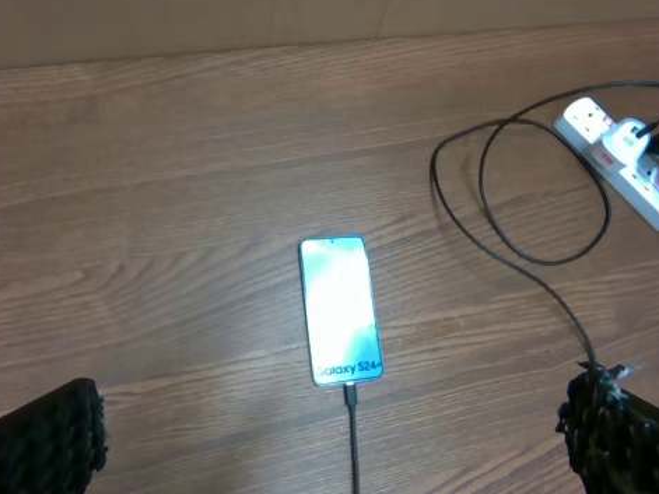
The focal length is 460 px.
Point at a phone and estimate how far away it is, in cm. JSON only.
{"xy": [340, 314], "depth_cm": 49.3}
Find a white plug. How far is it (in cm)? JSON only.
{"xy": [605, 139], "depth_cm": 57.0}
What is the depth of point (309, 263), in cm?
50.4
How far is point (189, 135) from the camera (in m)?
0.533
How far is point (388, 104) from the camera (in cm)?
59.3
